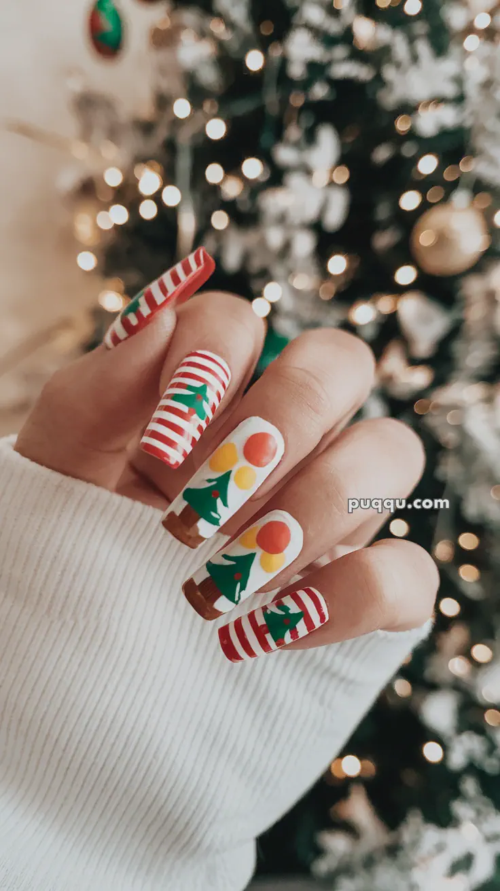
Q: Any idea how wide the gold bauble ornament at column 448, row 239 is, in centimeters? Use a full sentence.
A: The real width of the gold bauble ornament at column 448, row 239 is roughly 6.5cm.
